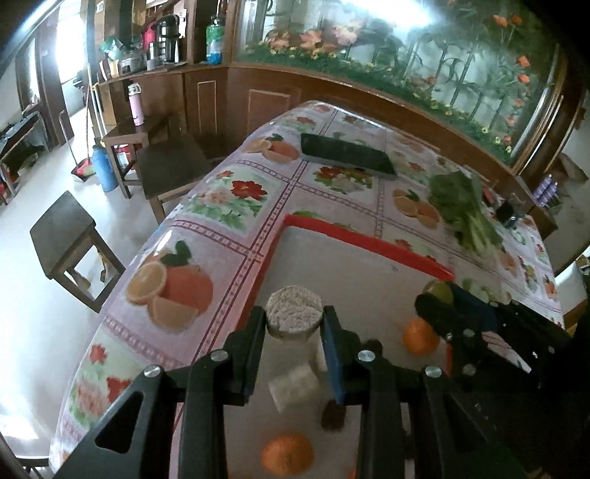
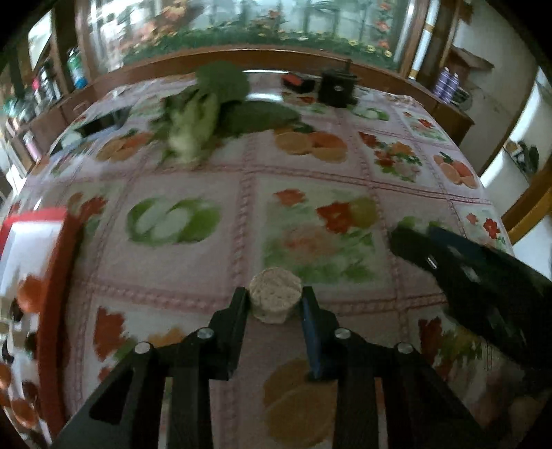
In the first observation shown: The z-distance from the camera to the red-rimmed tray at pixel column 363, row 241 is 0.213 metres.
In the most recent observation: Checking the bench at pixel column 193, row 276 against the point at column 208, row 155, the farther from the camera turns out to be the point at column 208, row 155.
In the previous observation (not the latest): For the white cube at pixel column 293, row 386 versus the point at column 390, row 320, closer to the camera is the white cube at pixel column 293, row 386.
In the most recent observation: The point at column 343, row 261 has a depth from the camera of 0.146 metres.
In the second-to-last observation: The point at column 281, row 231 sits 0.207 metres from the camera.
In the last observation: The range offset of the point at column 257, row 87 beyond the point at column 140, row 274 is 0.173 metres.
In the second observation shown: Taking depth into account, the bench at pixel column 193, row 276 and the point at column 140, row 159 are 0.157 metres apart.
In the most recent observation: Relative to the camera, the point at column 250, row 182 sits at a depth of 0.177 metres.
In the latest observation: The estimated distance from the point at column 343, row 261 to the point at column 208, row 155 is 0.157 metres.
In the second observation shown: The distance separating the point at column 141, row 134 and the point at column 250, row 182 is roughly 0.181 metres.
